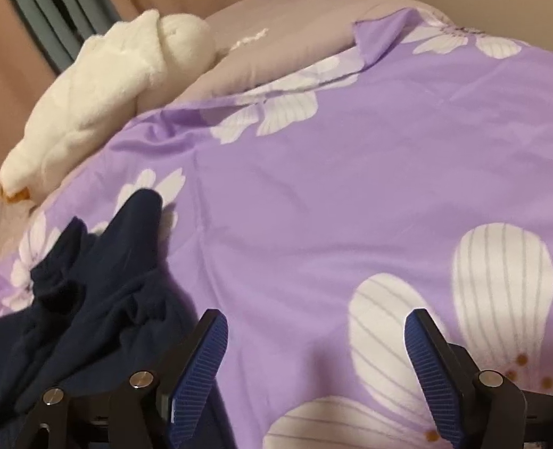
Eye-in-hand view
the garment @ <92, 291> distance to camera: 0.304 m
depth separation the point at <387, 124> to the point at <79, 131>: 0.239 m
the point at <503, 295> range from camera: 0.133 m
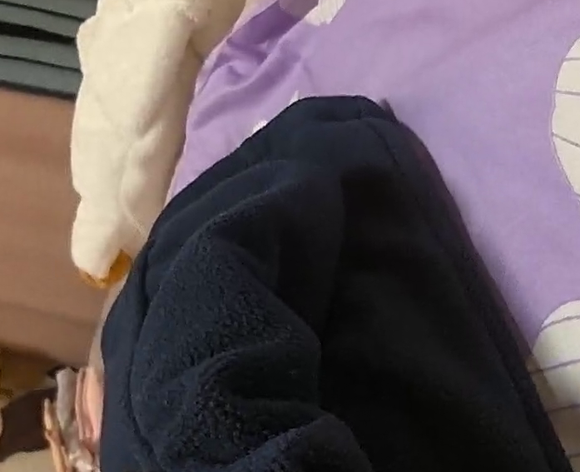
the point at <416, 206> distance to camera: 0.152 m
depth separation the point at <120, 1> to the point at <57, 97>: 0.699 m
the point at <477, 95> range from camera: 0.164 m
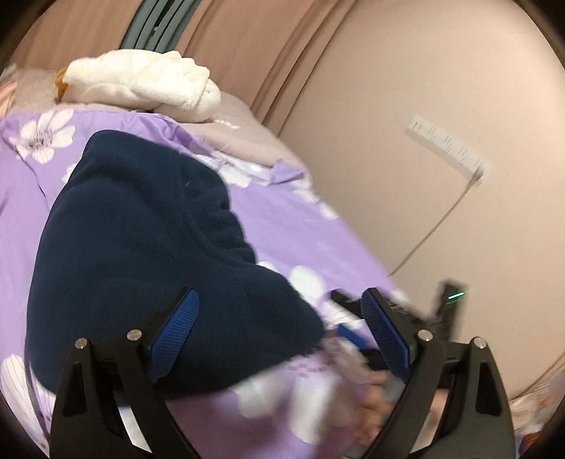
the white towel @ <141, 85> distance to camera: 0.368 m
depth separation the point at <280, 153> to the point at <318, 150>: 0.460 m
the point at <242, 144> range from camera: 0.570 m
